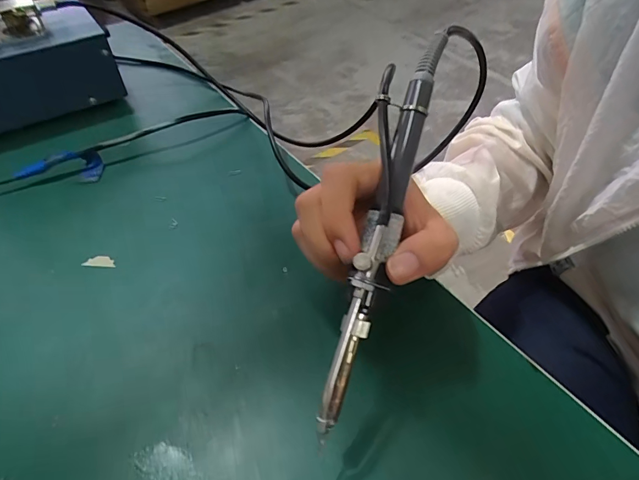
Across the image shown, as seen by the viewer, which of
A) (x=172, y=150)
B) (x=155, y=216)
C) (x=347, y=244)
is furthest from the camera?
(x=172, y=150)

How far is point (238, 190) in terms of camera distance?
1.082 feet

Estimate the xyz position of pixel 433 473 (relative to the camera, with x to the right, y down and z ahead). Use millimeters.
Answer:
(59, 120, 206)

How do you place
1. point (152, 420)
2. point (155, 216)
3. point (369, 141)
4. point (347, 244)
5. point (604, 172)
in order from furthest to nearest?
1. point (369, 141)
2. point (155, 216)
3. point (604, 172)
4. point (152, 420)
5. point (347, 244)

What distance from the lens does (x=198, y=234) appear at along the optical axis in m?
0.304

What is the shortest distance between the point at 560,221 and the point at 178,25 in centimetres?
159.2

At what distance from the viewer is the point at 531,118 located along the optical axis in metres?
0.319

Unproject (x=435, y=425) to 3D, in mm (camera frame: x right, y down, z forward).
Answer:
(64, 103, 222)

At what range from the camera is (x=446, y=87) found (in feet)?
5.477

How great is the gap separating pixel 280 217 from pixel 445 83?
5.309 feet

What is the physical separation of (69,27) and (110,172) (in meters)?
0.150

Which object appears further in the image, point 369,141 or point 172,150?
point 369,141

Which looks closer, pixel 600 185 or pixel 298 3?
pixel 600 185

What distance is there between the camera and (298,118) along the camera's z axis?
4.937 feet

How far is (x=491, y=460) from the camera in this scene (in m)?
0.212

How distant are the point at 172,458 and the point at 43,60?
12.86 inches

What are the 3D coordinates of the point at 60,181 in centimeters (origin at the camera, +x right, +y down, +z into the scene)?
(-21.6, -4.8, 33.3)

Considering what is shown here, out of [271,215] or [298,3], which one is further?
[298,3]

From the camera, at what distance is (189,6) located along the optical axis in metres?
1.493

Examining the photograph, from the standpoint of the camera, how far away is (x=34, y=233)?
0.989 ft

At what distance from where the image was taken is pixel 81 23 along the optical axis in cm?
37.0

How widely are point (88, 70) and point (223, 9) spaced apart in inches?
58.62

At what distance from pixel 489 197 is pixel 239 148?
8.72 inches
